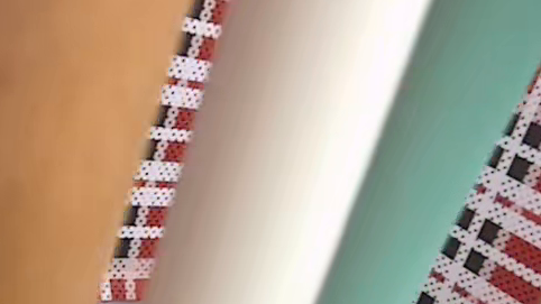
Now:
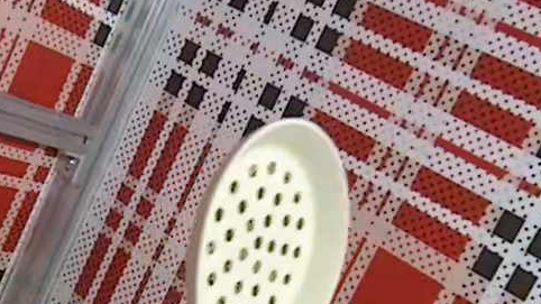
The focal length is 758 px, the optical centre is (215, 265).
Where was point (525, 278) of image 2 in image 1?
out of view
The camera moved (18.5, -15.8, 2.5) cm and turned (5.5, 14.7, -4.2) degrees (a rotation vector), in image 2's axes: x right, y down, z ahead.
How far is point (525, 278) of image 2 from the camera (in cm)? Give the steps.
Match in image 1: out of view, so can't triangulate
Depth ≈ 62.3 cm
